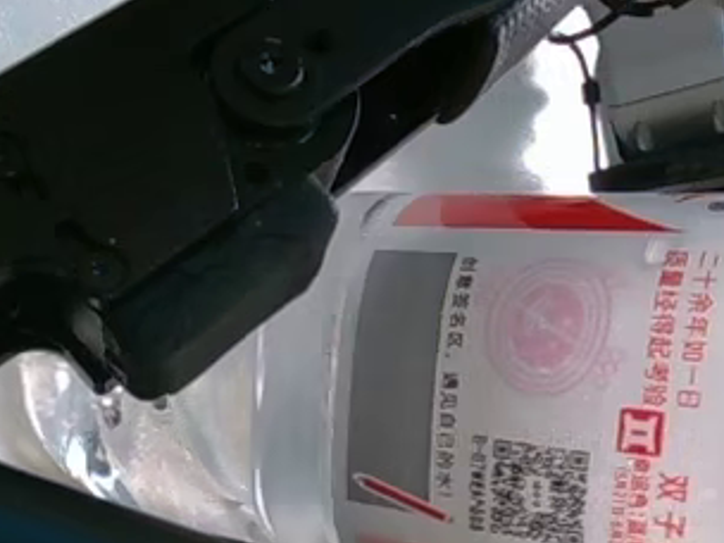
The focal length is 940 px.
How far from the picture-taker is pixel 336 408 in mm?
108

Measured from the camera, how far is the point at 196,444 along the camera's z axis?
120 mm

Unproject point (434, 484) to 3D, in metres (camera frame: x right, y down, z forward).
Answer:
(0.008, 0.023, 0.100)

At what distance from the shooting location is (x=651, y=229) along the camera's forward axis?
0.098 meters

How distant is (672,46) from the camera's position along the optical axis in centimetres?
27.8

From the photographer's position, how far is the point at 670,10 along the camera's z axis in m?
0.275

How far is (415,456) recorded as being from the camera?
0.101 metres

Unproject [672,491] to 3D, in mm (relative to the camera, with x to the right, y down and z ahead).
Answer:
(30, 21, 88)

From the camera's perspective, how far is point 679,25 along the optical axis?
10.82 inches

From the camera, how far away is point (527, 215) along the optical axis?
10.8cm

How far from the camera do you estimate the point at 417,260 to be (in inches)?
4.26
